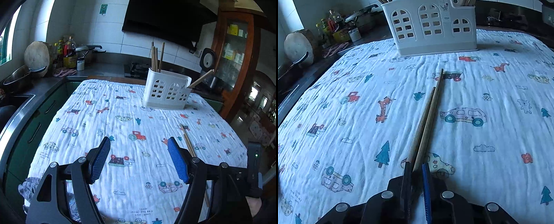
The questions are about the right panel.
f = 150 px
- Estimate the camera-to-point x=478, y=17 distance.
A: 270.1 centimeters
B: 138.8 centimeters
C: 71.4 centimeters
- C
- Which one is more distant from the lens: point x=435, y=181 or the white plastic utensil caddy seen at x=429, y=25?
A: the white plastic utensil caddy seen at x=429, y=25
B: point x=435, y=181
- A
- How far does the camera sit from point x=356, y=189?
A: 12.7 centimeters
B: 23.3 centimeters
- A
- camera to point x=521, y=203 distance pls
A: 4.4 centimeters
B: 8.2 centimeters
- B
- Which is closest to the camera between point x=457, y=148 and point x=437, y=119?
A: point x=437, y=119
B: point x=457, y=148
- B
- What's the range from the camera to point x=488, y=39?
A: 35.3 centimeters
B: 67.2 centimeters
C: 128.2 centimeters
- A
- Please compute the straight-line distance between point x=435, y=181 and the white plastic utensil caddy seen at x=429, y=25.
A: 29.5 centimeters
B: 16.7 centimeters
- A
